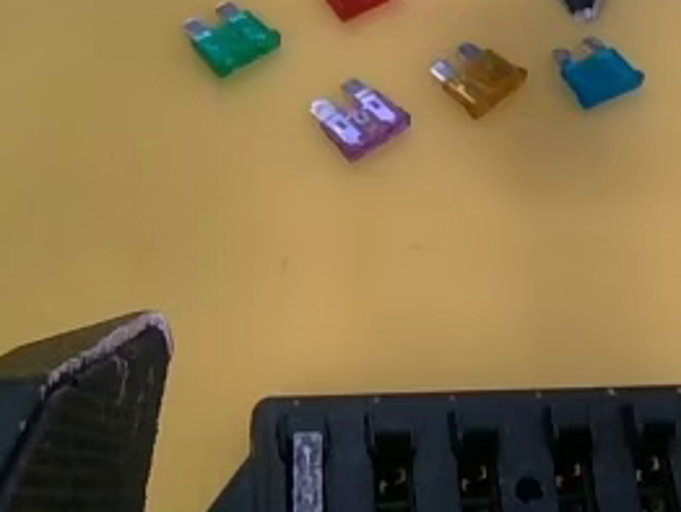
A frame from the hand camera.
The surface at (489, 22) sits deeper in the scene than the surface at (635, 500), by 8.5cm.
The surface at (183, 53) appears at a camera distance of 24.7cm.
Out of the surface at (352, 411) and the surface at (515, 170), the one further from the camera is the surface at (515, 170).
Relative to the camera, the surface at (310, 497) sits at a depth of 17.0cm.
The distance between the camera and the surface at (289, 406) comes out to 18.4cm.
